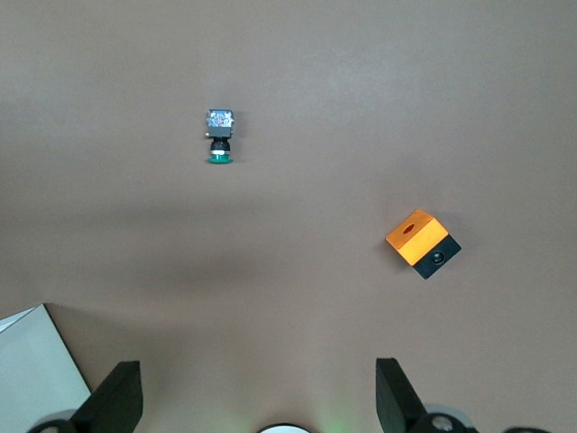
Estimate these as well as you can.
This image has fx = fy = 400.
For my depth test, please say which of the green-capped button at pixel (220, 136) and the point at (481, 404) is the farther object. The point at (481, 404).
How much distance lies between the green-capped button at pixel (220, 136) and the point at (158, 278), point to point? 0.262 metres.
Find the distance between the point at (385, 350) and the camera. 0.704 metres.
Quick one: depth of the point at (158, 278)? 0.671 metres.
